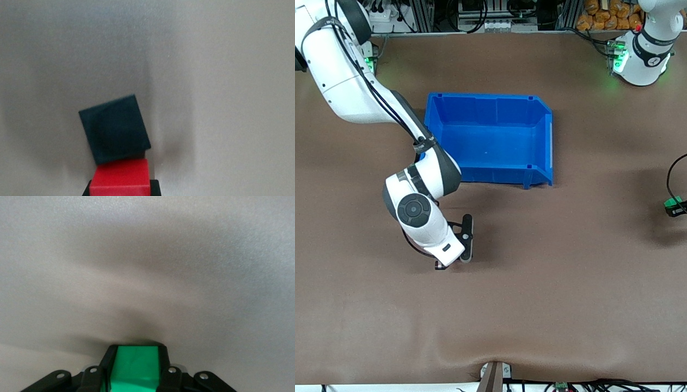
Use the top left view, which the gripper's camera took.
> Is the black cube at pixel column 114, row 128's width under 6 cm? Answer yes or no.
Yes
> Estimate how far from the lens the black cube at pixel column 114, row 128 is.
~12.5 cm
